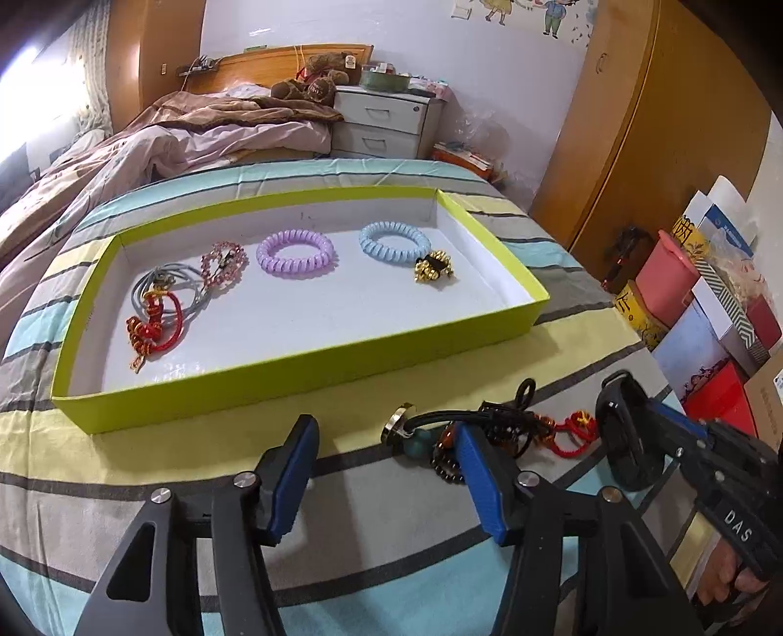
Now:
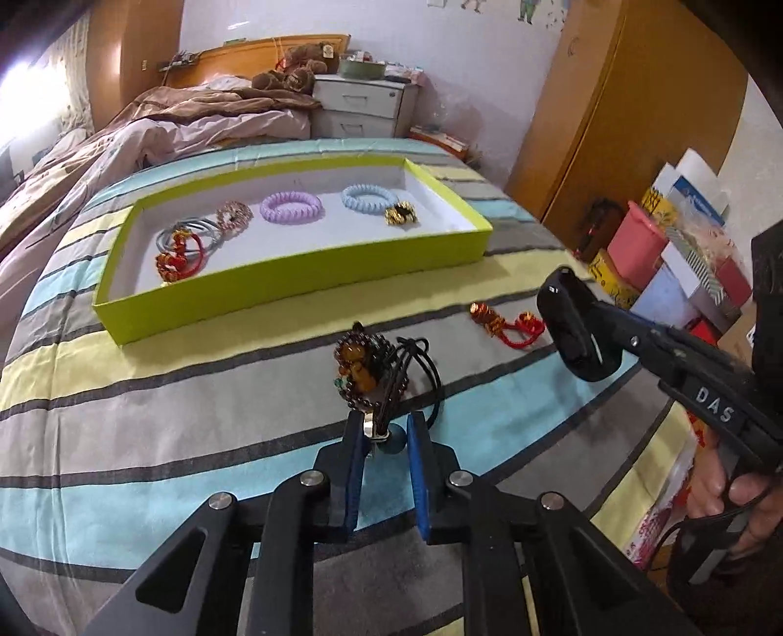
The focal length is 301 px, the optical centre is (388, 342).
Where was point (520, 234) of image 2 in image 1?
[567, 290]
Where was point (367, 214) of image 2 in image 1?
[391, 265]
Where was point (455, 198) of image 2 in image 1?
[498, 245]
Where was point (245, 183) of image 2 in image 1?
[246, 216]
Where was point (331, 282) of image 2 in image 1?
[342, 378]
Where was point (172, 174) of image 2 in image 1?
[169, 195]
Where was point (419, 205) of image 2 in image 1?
[455, 251]
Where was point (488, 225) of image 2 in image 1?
[542, 289]
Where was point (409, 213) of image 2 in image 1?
[444, 267]
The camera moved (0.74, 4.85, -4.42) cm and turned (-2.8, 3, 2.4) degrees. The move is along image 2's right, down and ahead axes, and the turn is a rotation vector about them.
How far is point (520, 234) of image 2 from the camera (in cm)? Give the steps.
In image 1: (567, 290)
Lens distortion: too large to triangulate
Depth ≈ 28.4 cm
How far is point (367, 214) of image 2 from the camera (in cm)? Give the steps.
In image 1: (391, 265)
Lens distortion: too large to triangulate
Depth ≈ 24.7 cm
